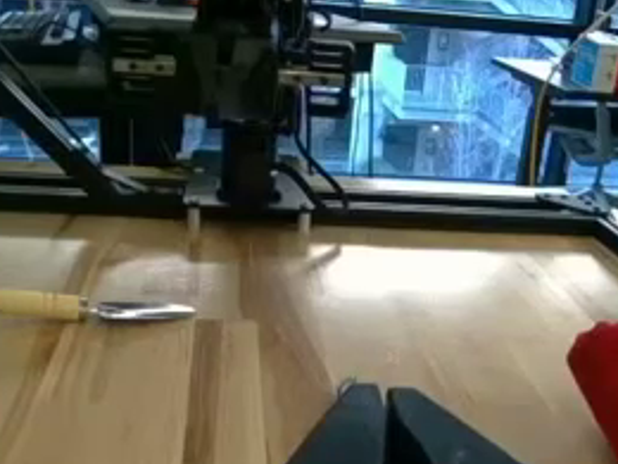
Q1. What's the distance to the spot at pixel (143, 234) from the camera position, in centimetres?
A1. Maybe 70.8 cm.

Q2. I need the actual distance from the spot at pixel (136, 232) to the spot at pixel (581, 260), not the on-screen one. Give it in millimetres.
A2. I'd say 423 mm.

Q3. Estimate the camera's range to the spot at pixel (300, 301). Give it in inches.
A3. That's 23.4 in.

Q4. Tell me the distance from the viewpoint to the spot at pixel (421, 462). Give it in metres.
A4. Its depth is about 0.079 m.

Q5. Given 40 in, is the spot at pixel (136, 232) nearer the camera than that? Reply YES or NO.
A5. YES.

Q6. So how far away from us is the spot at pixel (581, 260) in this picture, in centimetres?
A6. The depth is 73.5 cm.

